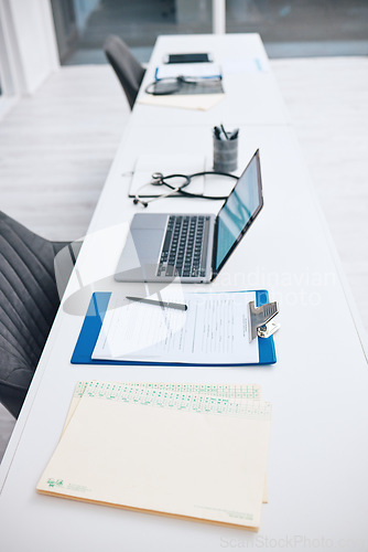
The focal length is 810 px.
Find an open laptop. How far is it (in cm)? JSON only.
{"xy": [191, 236], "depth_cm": 148.5}
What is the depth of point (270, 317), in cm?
128.2
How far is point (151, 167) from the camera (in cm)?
176.7
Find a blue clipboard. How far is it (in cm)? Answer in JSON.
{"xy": [97, 322], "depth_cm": 131.9}
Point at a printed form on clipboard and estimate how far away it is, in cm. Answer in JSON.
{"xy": [182, 331], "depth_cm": 129.2}
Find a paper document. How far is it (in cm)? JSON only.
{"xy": [163, 453], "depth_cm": 112.1}
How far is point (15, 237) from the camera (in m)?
1.51
